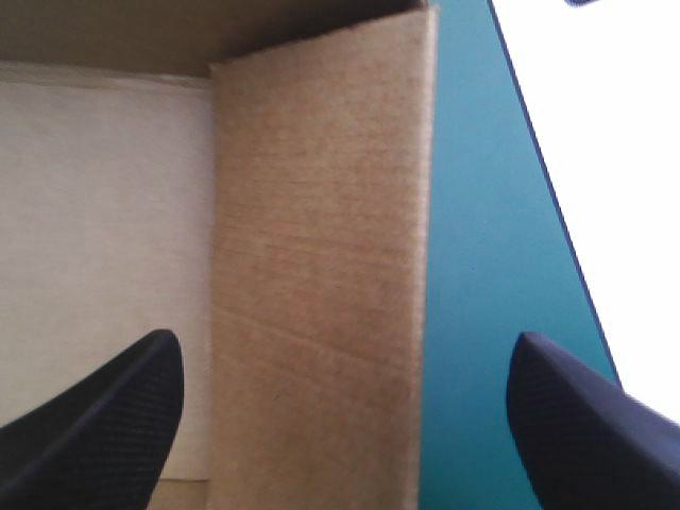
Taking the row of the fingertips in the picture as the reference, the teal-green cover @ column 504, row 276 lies above it.
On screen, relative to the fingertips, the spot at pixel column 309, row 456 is lower.
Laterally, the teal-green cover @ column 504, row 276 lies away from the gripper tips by 3 inches to the right.
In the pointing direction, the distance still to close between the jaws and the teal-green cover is 4 inches.
